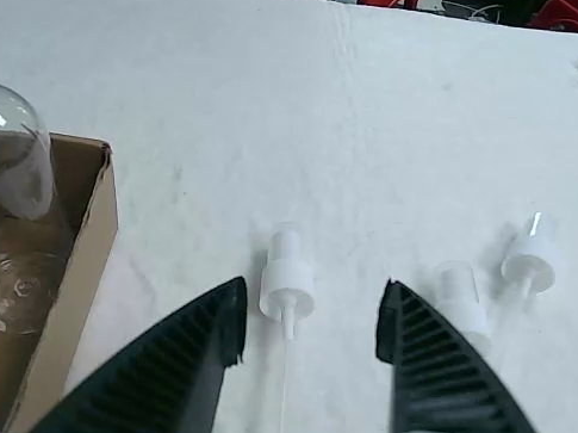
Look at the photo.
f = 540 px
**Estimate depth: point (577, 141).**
38.5 cm, roughly.

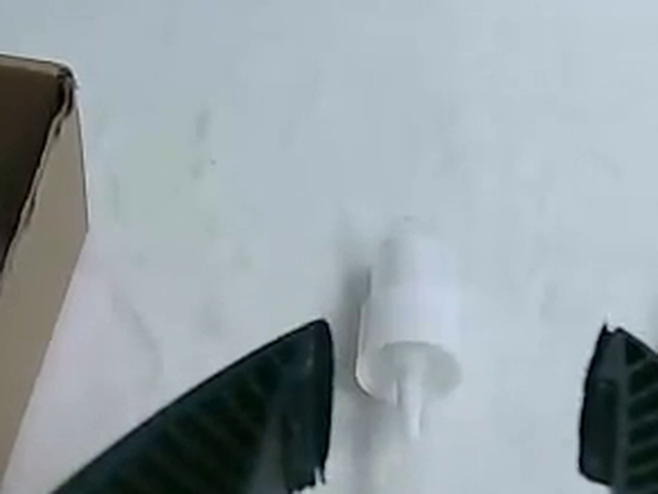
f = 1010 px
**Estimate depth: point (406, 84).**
32.0 cm, roughly.

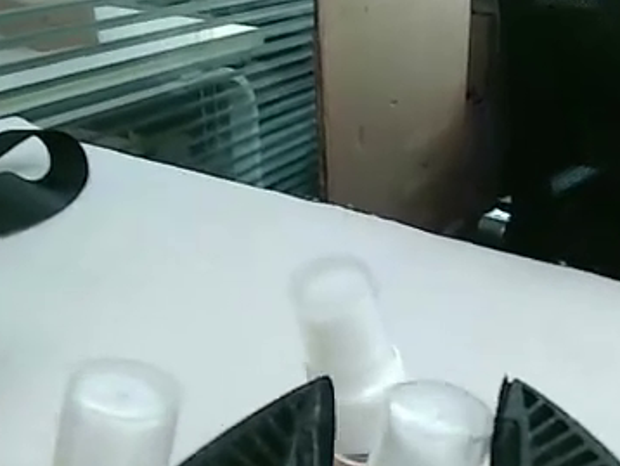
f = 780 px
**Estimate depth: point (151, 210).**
57.7 cm, roughly.

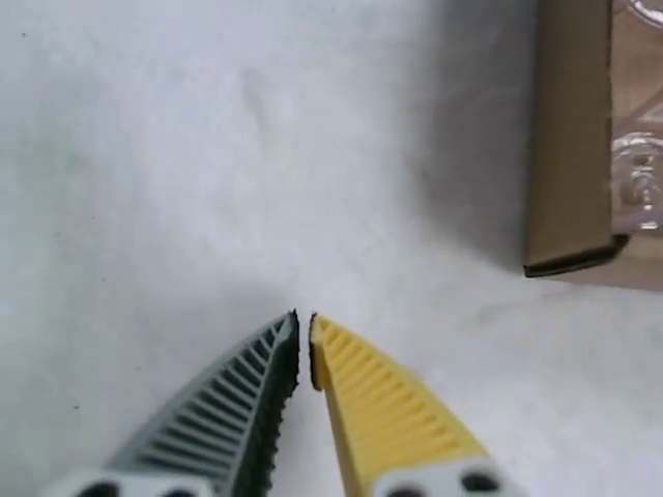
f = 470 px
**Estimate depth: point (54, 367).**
14.4 cm, roughly.

